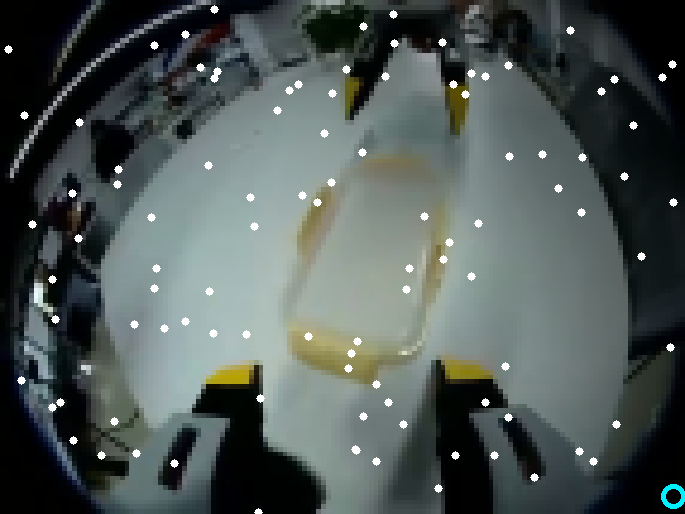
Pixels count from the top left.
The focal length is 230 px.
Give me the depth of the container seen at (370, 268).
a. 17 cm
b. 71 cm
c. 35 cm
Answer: a.
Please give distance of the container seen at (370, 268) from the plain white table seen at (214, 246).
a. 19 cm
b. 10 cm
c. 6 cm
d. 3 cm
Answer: a.
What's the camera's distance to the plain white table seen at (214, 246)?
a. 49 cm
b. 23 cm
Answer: b.
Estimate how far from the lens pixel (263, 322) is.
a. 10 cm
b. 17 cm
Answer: b.
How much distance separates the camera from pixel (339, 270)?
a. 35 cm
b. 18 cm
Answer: b.
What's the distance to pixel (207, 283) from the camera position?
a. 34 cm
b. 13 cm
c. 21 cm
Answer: c.
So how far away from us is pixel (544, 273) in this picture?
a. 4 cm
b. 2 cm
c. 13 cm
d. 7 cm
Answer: c.
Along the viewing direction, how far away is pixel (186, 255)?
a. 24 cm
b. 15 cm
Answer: a.
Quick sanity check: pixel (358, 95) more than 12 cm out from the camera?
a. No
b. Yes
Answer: b.
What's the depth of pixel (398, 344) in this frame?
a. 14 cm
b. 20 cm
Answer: a.
